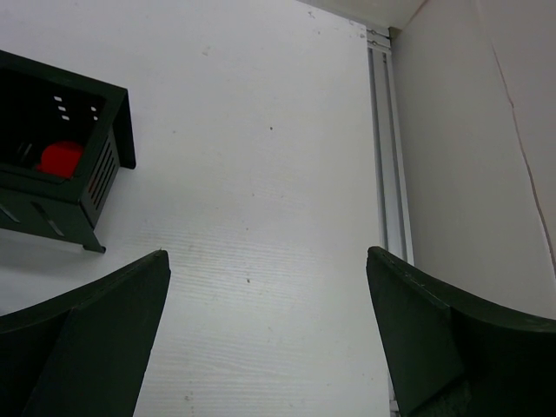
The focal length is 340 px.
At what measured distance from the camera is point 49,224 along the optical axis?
0.281 metres

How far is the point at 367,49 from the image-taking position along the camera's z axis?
60.6 centimetres

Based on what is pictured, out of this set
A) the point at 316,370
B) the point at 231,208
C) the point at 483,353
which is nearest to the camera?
the point at 483,353

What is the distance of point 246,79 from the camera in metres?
0.488

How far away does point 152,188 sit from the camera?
38.5 cm

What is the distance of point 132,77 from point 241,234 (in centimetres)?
24.4

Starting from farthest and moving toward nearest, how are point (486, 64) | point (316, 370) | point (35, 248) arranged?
1. point (486, 64)
2. point (316, 370)
3. point (35, 248)

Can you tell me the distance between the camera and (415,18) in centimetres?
63.8

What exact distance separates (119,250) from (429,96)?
1.677ft

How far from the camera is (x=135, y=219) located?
0.367 meters

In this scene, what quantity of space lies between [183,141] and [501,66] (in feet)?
1.363

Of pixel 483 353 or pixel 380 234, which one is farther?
pixel 380 234

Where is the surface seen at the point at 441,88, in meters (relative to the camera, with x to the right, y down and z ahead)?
(0.254, -0.193, 0.535)

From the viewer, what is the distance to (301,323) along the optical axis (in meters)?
0.383

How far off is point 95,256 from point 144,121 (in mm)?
172

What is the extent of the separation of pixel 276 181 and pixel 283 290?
138mm

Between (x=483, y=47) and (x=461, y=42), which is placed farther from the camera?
(x=461, y=42)

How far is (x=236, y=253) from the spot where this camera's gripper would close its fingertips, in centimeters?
24.5

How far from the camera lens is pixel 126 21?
461 millimetres

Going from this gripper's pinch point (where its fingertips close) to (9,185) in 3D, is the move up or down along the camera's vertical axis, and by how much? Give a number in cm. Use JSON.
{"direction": "up", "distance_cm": 3.6}

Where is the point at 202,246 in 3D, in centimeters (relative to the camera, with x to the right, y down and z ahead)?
(-8.5, 3.9, 37.9)

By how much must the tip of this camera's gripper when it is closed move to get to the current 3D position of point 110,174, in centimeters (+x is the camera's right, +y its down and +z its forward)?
(-15.7, -5.5, 17.9)

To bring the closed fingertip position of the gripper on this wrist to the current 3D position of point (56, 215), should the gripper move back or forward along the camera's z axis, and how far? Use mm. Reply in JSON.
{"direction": "forward", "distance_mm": 107}

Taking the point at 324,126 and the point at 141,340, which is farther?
the point at 324,126

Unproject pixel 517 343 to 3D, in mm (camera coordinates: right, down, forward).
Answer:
(38, 21, 55)

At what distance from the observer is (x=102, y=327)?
0.093 metres

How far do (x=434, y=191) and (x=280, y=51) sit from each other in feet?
1.041
